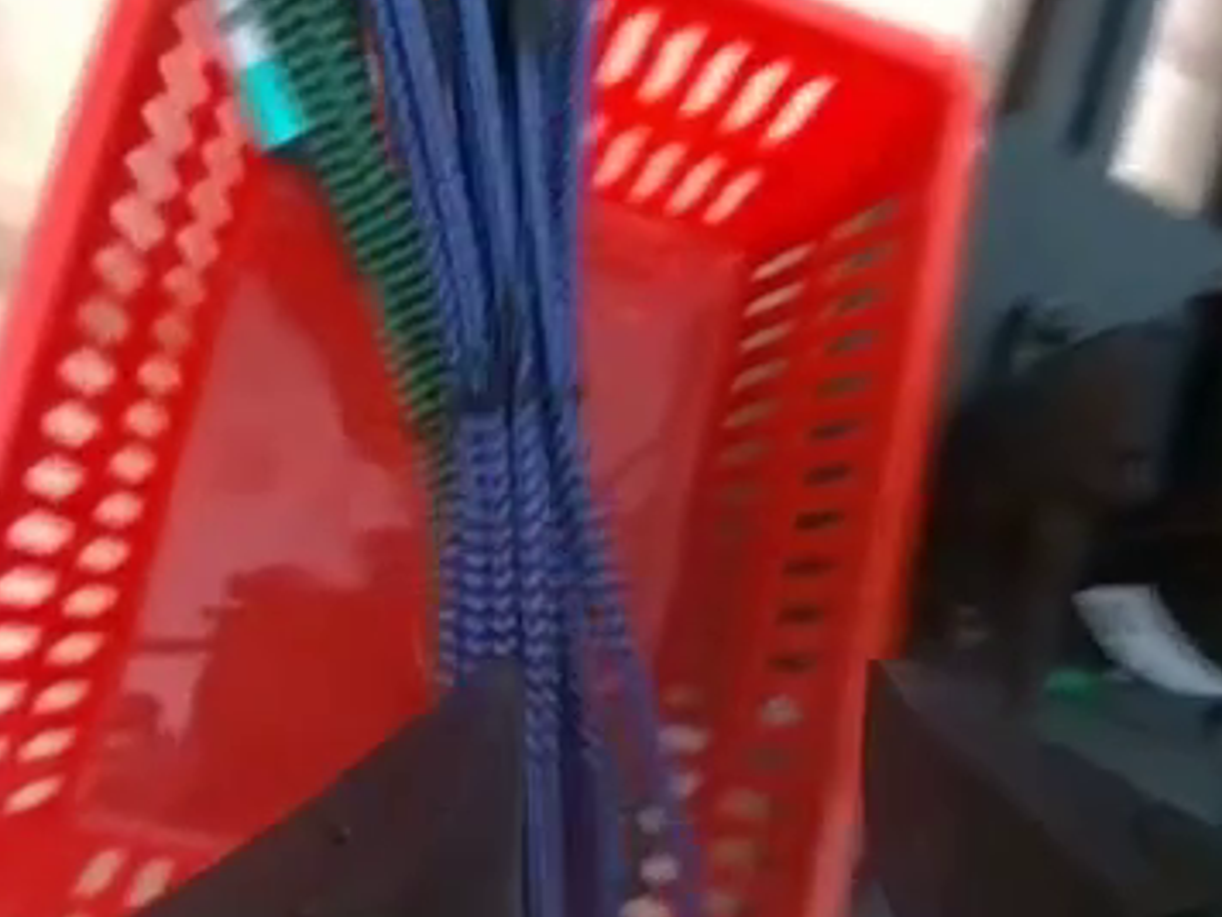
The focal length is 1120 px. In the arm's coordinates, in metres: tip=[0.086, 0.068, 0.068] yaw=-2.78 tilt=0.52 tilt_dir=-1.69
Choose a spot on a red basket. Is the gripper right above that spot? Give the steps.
Red basket: at (56, 609)
Going straight down, the gripper lands at: (608, 686)
Offset right in the image ~ -0.070 m
Offset up in the image ~ 0.009 m
Image right, in the arm's axes = (cos(yaw), sin(yaw)) = (cos(-2.78), sin(-2.78)) = (-0.935, -0.354)
Image up, in the arm's axes = (-sin(yaw), cos(yaw)) = (0.354, -0.935)
Move = offset right * image right + offset up * image up = -0.070 * (-0.935, -0.354) + 0.009 * (0.354, -0.935) = (0.069, 0.016) m
Target = tip + move = (0.086, 0.068) + (0.069, 0.016) = (0.155, 0.084) m
Distance to move = sqrt(0.069**2 + 0.016**2) = 0.071 m
Lined up (within 0.02 m)? 0.071 >= 0.02, so no
